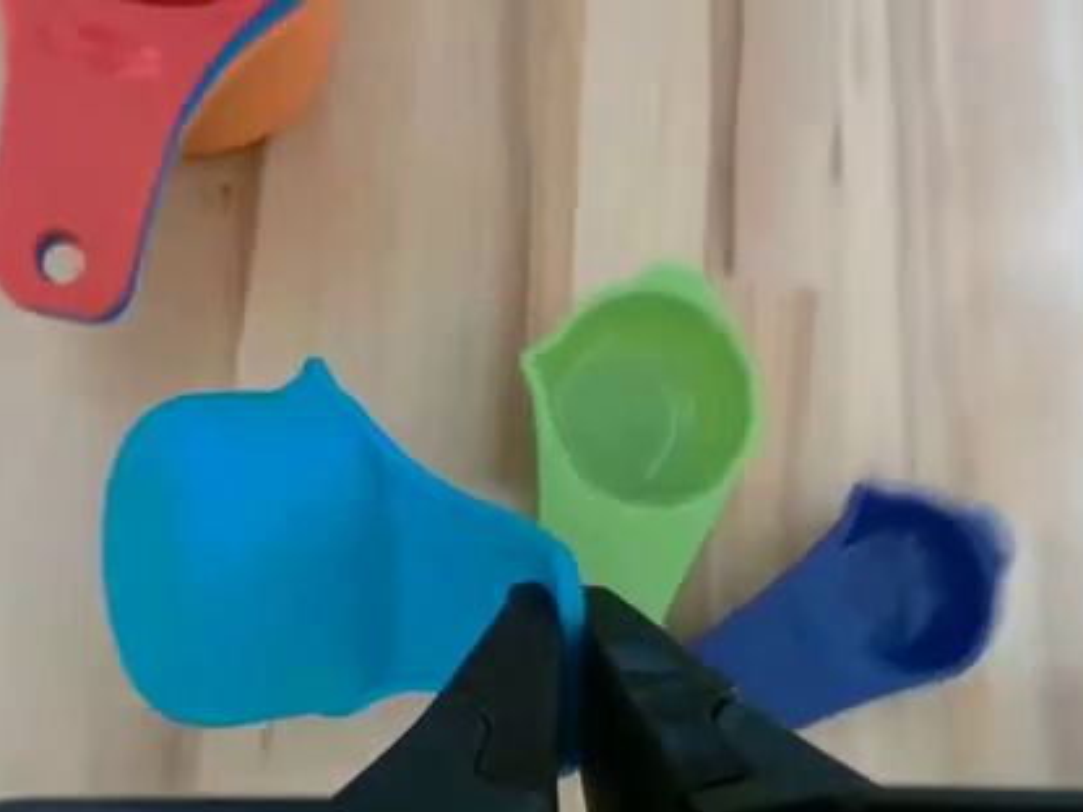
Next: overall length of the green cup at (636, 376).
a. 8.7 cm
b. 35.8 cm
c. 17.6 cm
a. 8.7 cm

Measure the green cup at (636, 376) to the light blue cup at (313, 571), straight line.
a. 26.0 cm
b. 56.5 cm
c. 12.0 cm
c. 12.0 cm

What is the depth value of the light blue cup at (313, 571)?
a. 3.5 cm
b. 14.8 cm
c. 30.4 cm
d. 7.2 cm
b. 14.8 cm

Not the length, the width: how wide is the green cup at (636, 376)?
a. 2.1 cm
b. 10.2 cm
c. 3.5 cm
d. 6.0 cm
d. 6.0 cm

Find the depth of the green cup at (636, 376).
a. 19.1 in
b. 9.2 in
b. 9.2 in

